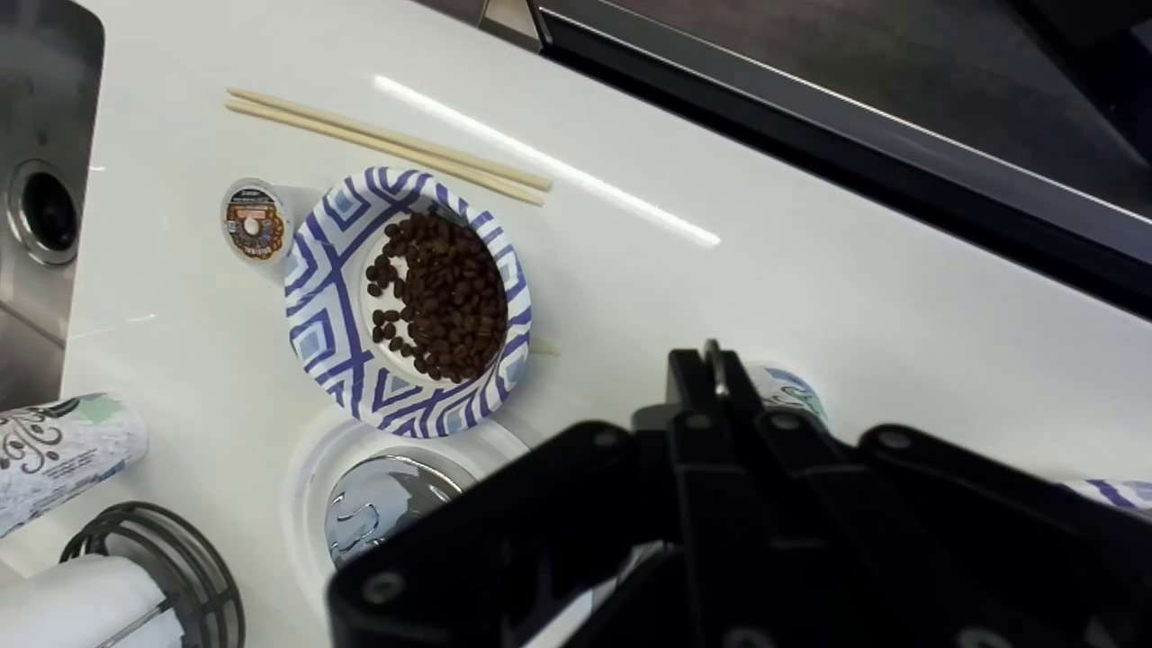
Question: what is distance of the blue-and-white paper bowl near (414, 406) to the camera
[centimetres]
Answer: 38.8

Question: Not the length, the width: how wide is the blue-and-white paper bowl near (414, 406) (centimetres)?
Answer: 14.9

